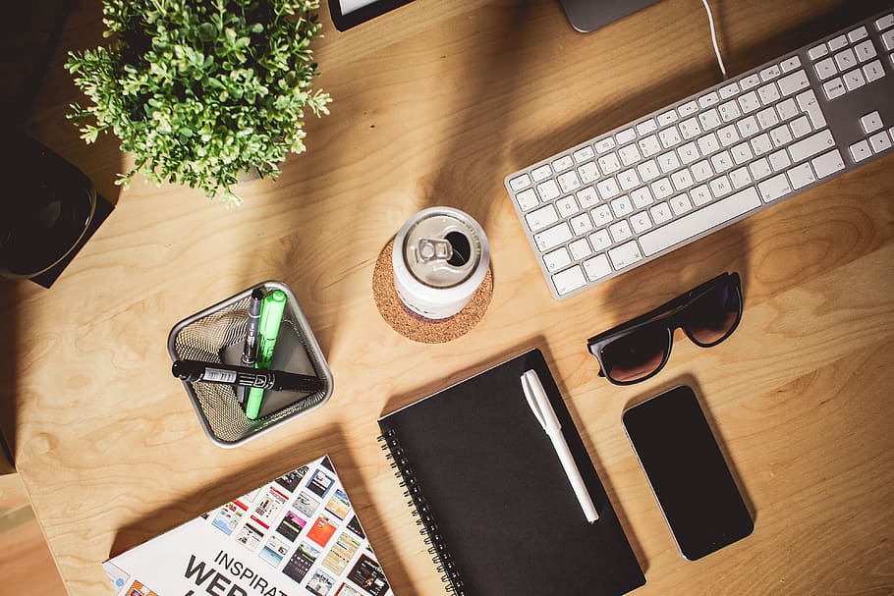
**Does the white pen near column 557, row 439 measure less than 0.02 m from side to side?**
Yes

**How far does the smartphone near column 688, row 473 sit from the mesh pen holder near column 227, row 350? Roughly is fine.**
Close to 0.37 m.

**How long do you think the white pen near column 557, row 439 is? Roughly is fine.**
Looks like 0.12 m.

